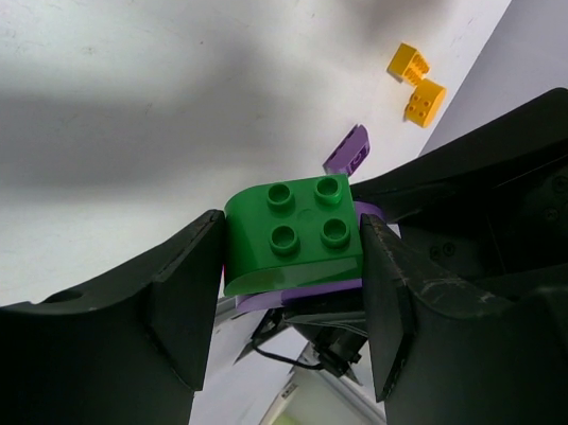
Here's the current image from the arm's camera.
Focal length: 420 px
Is the green lego located at x=292, y=229 over 0.09 meters wide?
a. No
b. Yes
-> a. No
Which direction on screen, down or up, brings the green lego located at x=292, y=229 to the purple lego located at x=351, y=149?
a. down
b. up
-> b. up
When the green lego located at x=292, y=229 is moved to the yellow-orange lego located at x=423, y=107, does it go right or left in the photo?
a. right
b. left
-> a. right
